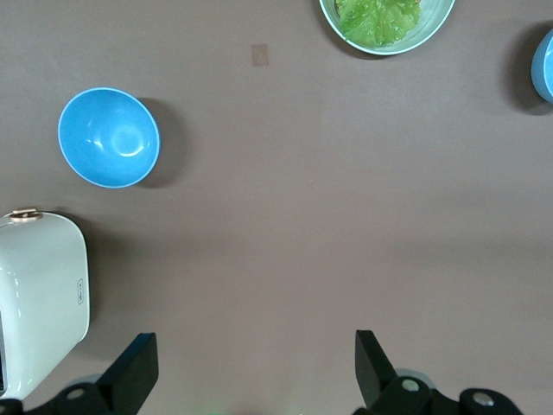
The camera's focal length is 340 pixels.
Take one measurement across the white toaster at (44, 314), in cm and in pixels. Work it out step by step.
True size: about 23.7 cm
Edge pixels: (44, 212), (44, 378)
Size in pixels = 378 - 212 = 166 px
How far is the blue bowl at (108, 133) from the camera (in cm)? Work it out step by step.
True size: about 13.2 cm
Edge pixels: (75, 171), (142, 103)
Size in pixels = sqrt((142 - 75)^2 + (171 - 103)^2) = 95 px
Depth = focal length * true size / size in pixels = 340 * 13.2 / 95 = 47.2 cm
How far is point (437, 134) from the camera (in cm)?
52.4
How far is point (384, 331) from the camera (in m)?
0.606
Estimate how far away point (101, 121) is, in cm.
48.2
